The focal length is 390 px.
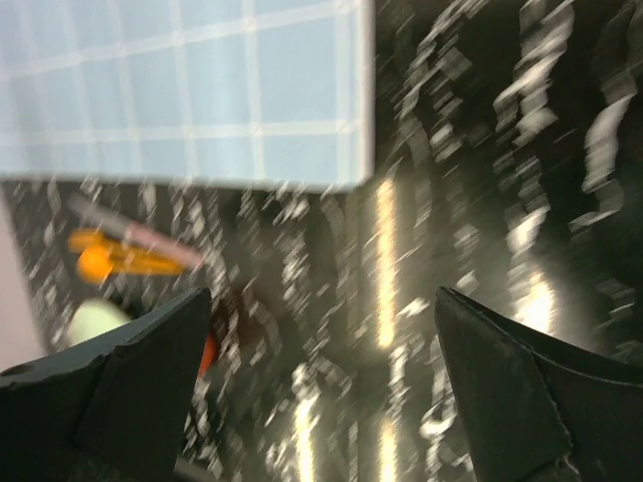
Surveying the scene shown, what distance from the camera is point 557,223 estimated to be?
0.808 feet

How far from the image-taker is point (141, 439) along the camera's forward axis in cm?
9.4

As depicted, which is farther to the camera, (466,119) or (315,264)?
(315,264)

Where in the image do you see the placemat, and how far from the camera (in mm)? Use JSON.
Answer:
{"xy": [201, 90], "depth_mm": 355}

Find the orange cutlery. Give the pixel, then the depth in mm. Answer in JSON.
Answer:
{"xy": [111, 259], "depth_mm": 490}

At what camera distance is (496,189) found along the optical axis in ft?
0.847

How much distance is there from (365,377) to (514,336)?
27.3cm

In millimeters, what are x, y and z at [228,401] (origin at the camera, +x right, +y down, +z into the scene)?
(-113, 182, 457)

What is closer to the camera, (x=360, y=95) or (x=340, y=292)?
(x=360, y=95)

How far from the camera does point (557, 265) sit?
0.253 m

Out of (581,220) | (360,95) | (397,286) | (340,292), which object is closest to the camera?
(581,220)

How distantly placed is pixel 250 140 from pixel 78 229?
320 millimetres

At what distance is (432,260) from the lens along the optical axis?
0.292 metres

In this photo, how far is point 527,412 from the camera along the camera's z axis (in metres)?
0.082

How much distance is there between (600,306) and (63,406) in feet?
0.930

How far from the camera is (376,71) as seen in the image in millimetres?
276

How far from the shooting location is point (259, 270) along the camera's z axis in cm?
37.8

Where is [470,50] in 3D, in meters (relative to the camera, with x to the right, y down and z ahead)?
(0.091, -0.122, 0.245)

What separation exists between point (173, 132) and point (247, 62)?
113mm
